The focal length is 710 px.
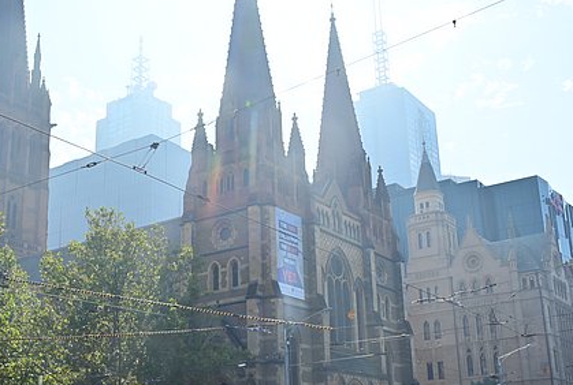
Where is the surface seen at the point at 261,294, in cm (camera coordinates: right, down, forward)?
(-149, 608, 4192)

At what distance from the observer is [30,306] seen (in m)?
33.7

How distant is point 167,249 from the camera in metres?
38.6

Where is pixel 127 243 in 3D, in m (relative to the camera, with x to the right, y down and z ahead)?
(-7.68, 2.49, 33.86)

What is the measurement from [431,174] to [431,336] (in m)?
14.7

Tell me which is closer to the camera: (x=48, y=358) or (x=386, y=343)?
(x=48, y=358)

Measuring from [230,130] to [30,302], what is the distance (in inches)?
709

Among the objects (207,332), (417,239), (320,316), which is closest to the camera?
(207,332)

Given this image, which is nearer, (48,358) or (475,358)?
(48,358)

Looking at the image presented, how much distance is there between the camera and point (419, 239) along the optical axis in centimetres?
6226

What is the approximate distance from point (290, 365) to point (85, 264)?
14780mm

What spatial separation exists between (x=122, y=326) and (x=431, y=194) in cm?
3882

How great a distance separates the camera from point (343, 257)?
5029cm

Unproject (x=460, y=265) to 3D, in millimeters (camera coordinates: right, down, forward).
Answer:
(11783, 5043, 49014)

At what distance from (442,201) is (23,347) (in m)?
42.7

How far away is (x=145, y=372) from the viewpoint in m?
33.2

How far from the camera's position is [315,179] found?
53.1m

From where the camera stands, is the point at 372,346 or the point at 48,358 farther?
the point at 372,346

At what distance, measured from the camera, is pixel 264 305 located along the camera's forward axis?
41.7 m

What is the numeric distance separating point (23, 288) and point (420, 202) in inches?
1539

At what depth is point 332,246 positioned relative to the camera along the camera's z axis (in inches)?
1945

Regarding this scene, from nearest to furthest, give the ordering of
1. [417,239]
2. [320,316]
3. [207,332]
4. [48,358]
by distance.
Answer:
[48,358] < [207,332] < [320,316] < [417,239]

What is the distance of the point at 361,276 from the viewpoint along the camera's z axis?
169 ft
